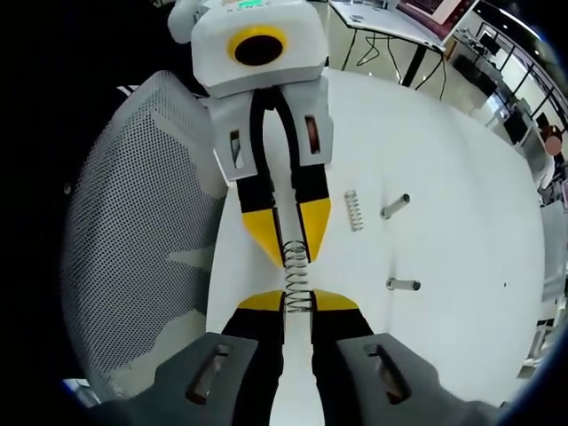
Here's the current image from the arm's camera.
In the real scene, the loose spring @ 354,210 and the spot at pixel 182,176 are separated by 22.5 centimeters, point to point.
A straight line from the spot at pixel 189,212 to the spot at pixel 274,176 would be 12.6 centimeters long.
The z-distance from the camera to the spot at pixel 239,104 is 10.5 centimeters.
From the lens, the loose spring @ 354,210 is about 23.7 centimeters away.
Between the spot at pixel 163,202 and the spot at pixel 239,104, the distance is 15.3 centimeters.
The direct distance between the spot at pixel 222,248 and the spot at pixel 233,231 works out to 2.7 centimeters.
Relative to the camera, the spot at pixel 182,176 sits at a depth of 20.5 centimeters.
